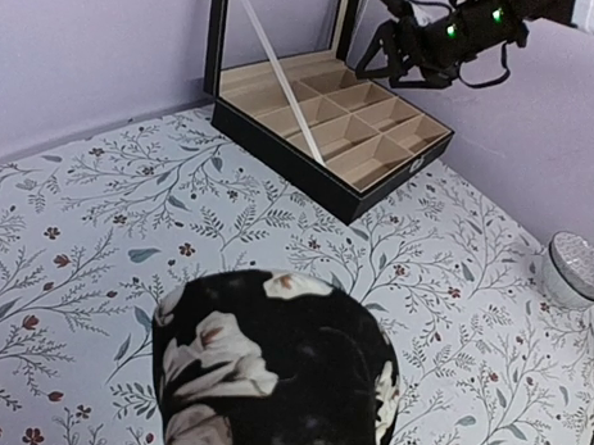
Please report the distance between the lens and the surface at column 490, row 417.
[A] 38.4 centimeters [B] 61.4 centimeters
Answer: [A]
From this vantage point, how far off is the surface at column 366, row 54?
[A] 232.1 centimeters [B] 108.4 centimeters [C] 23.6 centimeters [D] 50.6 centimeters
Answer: [D]
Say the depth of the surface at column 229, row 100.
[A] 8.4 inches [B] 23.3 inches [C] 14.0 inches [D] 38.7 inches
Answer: [B]
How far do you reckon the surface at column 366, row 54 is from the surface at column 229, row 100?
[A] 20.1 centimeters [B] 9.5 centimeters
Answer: [A]
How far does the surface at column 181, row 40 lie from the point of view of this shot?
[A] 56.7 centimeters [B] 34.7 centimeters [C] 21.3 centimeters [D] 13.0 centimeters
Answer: [A]
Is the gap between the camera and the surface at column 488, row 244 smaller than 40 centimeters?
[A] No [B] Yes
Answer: [A]
